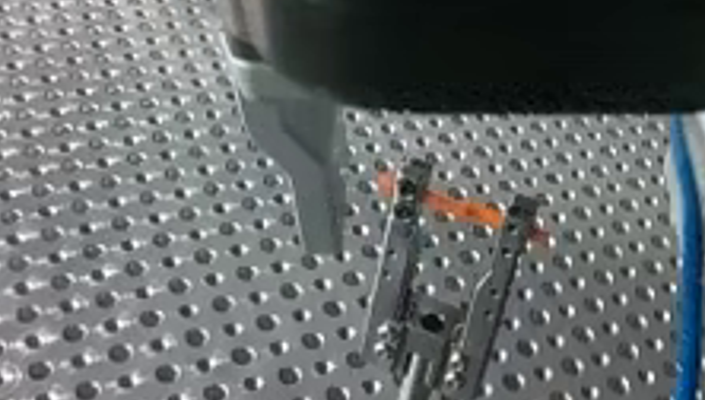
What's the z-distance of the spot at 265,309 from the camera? Approx. 398 millimetres
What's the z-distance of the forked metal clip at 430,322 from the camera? Approx. 238 millimetres
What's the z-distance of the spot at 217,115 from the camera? Approx. 495 millimetres
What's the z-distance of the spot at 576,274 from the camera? Approx. 434 millimetres
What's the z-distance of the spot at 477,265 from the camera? Approx. 432 millimetres
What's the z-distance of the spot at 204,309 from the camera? Approx. 394 millimetres
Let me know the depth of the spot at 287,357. Approx. 380 millimetres
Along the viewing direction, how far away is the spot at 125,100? Approx. 494 millimetres
